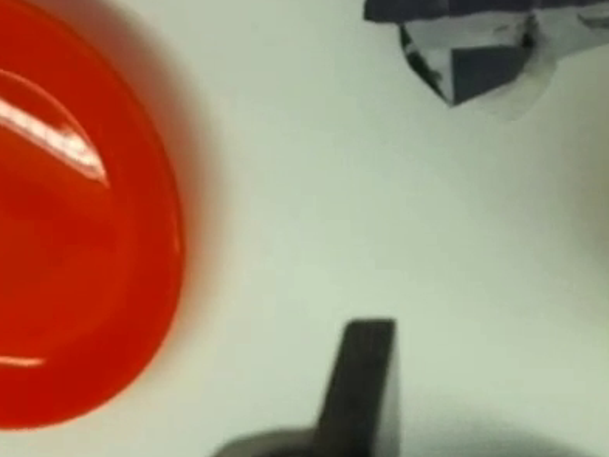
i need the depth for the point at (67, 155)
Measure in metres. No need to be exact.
Approximately 0.24 metres
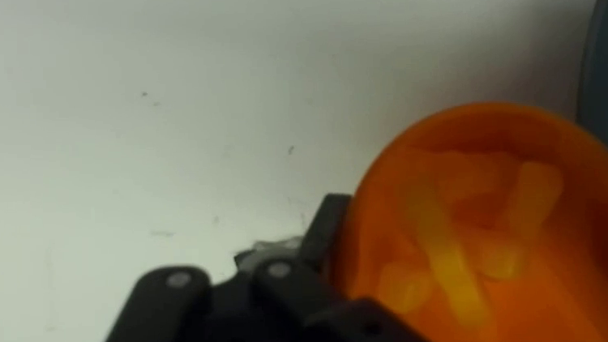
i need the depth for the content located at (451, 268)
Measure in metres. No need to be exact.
Approximately 0.14 metres
